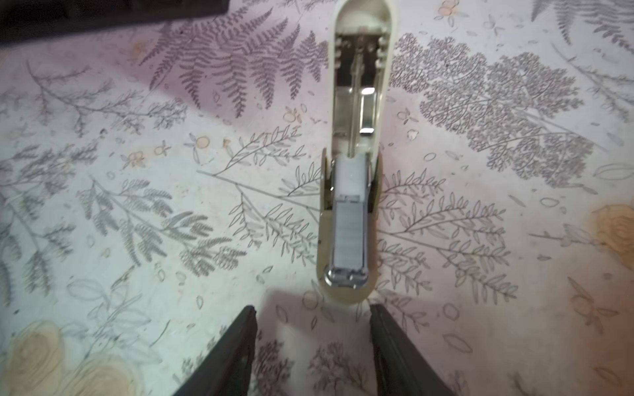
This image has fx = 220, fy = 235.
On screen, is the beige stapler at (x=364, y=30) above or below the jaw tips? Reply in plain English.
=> The beige stapler at (x=364, y=30) appears above the jaw tips in the image.
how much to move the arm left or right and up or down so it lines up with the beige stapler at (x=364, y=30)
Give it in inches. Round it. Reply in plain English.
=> The horizontal and vertical correction to target the beige stapler at (x=364, y=30) is 1 inch to the right and 4 inches up.
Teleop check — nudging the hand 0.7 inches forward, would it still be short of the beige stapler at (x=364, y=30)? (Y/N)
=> Y.
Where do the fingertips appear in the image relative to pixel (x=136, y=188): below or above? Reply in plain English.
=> In the image, the fingertips are below pixel (x=136, y=188).
